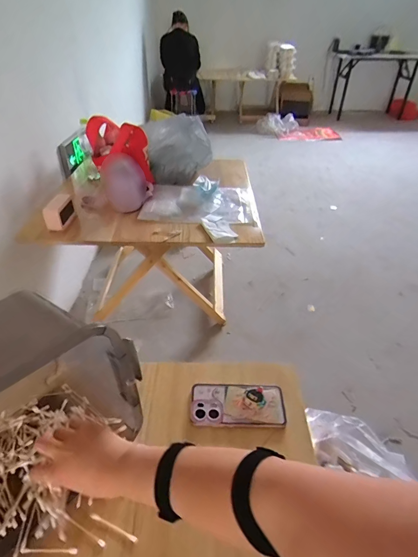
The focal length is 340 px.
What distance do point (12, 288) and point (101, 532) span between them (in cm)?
78.3

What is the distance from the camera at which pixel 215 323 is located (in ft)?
4.997

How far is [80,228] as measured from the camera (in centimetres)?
113.9

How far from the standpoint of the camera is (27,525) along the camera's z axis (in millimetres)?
444

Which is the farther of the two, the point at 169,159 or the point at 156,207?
the point at 169,159

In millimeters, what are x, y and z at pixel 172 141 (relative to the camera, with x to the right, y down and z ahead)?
(-146, -553, 1369)

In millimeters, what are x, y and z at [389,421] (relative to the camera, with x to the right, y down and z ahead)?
(632, 501, 1187)

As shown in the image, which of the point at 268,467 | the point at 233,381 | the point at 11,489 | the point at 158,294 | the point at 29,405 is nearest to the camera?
the point at 268,467

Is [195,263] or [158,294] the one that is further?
[195,263]

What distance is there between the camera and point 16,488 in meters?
0.481

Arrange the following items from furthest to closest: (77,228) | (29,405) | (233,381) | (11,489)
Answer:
(77,228) → (233,381) → (29,405) → (11,489)

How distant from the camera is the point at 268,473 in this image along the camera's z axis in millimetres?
290

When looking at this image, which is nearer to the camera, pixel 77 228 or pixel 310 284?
pixel 77 228

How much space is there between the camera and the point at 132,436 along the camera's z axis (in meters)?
0.534

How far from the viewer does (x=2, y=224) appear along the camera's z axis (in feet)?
3.372

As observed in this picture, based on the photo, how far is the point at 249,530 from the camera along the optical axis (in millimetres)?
299

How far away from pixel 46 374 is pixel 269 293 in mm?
1402

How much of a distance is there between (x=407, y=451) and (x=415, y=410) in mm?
322

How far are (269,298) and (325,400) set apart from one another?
72.7cm

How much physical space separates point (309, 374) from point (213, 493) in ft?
3.560

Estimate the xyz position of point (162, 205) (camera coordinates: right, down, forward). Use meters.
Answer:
(-0.161, -0.255, 1.174)

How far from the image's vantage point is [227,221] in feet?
3.841

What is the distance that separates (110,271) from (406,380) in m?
1.454
